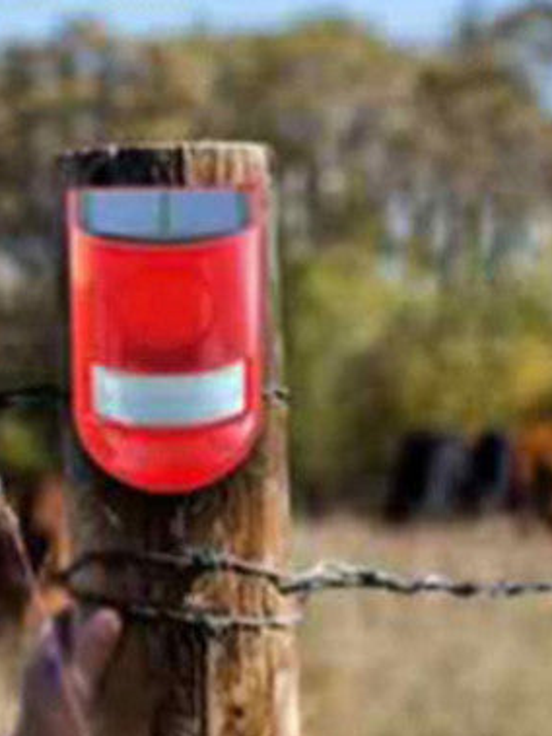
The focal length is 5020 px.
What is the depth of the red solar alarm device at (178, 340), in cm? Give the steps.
Endpoints: (166, 187), (166, 494)
True span ≈ 25.6 cm
Apparent span = 494 − 187 = 307 px
Depth = focal length × true span / apparent span = 5020 × 25.6 / 307 = 418.6 cm
